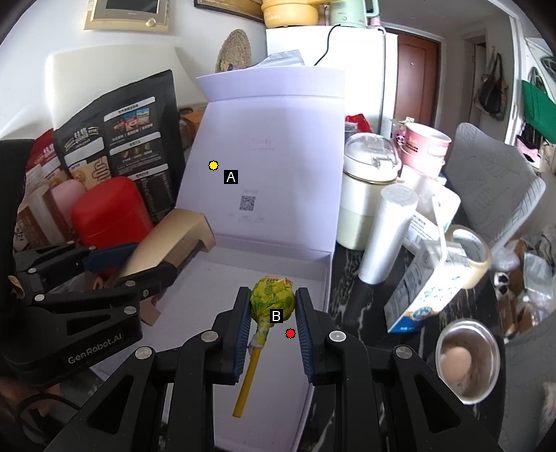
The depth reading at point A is 29.5 centimetres.
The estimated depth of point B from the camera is 22.9 centimetres.
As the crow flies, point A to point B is 24.0 centimetres.
